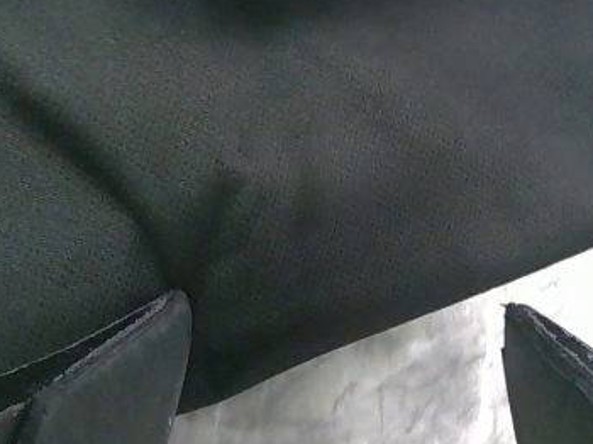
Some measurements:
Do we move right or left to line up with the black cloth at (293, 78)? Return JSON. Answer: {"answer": "left"}
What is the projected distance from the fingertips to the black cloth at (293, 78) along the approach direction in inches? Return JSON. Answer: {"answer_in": 2.0}
